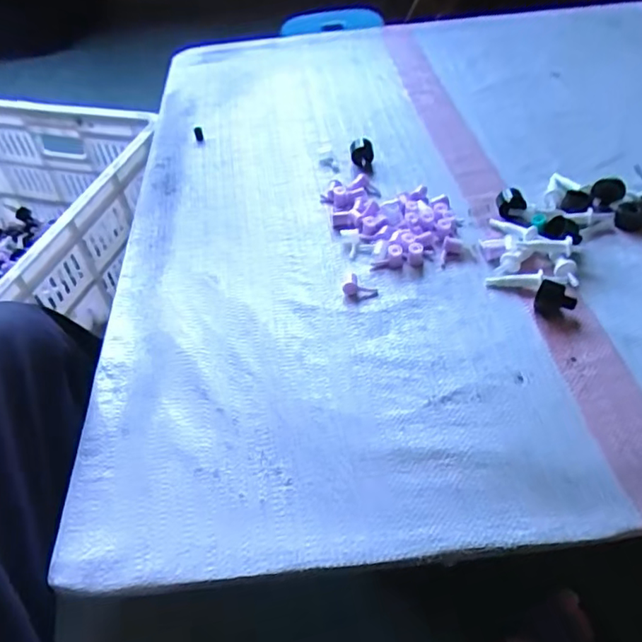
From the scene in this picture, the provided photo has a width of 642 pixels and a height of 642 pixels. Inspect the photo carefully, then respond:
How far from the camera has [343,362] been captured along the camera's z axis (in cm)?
52.4

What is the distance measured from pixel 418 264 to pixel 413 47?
20.19 inches

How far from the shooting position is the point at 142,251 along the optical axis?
2.150ft

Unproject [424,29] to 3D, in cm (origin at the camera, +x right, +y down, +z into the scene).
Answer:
(17.7, -49.9, 94.5)

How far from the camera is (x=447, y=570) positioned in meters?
0.801

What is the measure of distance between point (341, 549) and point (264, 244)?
35.7cm

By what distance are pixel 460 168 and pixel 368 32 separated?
1.344ft

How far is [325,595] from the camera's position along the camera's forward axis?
2.683 ft

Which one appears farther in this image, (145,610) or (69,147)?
(69,147)

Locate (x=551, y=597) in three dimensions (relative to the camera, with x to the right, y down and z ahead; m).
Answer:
(0.326, 0.390, 0.780)

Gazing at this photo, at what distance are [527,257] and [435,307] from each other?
117mm

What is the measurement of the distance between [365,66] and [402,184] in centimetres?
32.4

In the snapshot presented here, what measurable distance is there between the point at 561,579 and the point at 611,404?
438 millimetres

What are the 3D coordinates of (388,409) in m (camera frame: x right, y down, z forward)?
(0.059, 0.078, 0.485)

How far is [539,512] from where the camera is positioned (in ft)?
1.352

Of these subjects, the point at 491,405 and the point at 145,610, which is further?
the point at 145,610

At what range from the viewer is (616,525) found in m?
0.405

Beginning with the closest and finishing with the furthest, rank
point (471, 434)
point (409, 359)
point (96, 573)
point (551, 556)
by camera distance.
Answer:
point (96, 573)
point (471, 434)
point (409, 359)
point (551, 556)

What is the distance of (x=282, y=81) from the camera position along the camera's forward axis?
0.895 metres

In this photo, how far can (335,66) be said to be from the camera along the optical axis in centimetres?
92.7

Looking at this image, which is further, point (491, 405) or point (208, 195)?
point (208, 195)

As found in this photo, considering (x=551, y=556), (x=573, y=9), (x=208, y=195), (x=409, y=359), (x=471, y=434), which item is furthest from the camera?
(x=573, y=9)

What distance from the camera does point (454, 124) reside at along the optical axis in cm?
77.9
